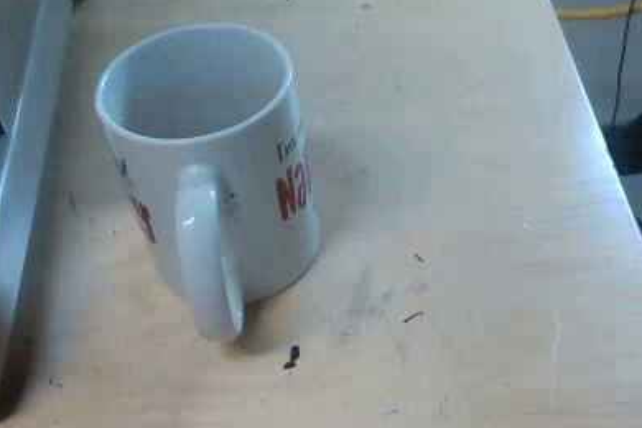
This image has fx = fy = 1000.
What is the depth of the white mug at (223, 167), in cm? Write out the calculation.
Physical size ≈ 12.1 cm
Opposite edges: (174, 30), (269, 293)
Size in the image = √((269 − 174)² + (293 − 30)²) = 280 px
Distance = focal length × physical size / size in the image = 1000 × 12.1 / 280 = 43.2 cm
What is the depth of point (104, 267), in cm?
48.3
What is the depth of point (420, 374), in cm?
42.1
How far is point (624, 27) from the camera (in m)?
1.188
